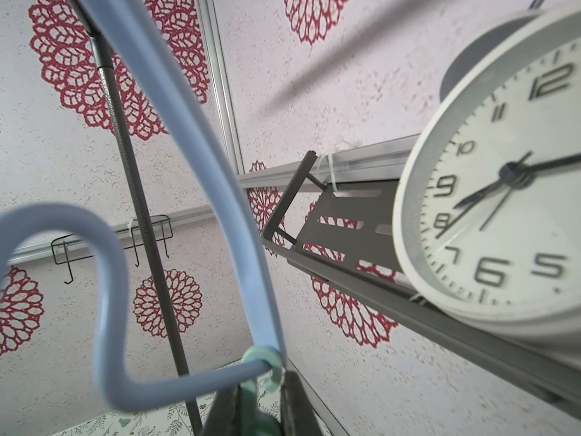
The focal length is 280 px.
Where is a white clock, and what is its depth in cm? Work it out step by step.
Location: (526, 209)
Edges: (526, 25), (526, 340)
Span in pixels = 340 - 25 = 315 px
Real span ≈ 10.0 cm
Depth = focal length · real span / span in pixels = 280 · 10.0 / 315 = 8.9 cm
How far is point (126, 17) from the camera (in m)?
0.067
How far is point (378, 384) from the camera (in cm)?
38.4
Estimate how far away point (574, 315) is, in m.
0.066
